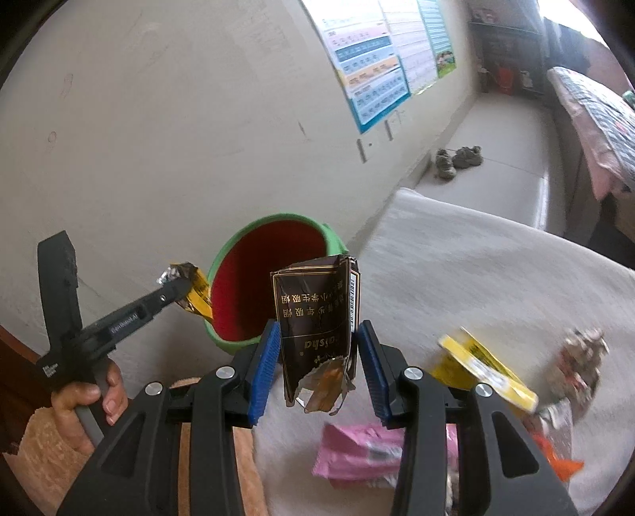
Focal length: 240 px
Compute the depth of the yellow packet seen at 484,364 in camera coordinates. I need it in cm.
Around 17.0 cm.
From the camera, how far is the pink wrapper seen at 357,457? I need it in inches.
Somewhere near 6.4 in.
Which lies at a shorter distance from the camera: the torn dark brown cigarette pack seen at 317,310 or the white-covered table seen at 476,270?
The torn dark brown cigarette pack is the nearer one.
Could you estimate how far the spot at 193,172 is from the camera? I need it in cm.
Roughly 41.0 cm from the viewpoint.
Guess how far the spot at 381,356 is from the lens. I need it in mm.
About 86 mm.
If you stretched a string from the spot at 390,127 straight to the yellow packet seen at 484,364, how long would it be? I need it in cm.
Around 84.2 cm.
